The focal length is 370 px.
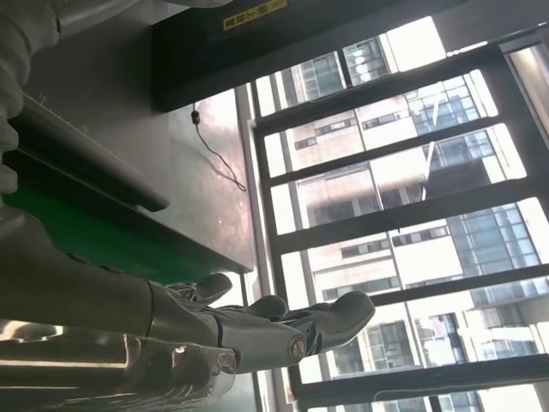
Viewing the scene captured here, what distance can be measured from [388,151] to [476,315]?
157.0cm

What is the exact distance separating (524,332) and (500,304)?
22.9 cm

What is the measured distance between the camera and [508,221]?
2860mm

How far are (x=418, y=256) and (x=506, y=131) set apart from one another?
1256mm

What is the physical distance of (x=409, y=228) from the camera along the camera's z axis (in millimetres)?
3177

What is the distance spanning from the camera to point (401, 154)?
340.3 centimetres

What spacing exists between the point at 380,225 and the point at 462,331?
3.432ft

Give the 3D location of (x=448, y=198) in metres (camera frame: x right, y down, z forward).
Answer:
(1.452, -0.060, 3.097)

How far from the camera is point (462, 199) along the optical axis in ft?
9.983

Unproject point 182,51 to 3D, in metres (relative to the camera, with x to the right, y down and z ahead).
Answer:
(-0.138, -0.232, 0.553)

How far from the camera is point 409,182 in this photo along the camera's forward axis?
3.300 metres

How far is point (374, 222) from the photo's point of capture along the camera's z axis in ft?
10.865

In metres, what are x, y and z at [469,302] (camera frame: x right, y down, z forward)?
(1.481, 0.733, 2.795)

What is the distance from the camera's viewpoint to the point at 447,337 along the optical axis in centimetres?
278.6

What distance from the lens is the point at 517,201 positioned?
2850 mm

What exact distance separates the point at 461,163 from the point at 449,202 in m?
0.362

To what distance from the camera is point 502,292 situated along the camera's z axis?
107.14 inches
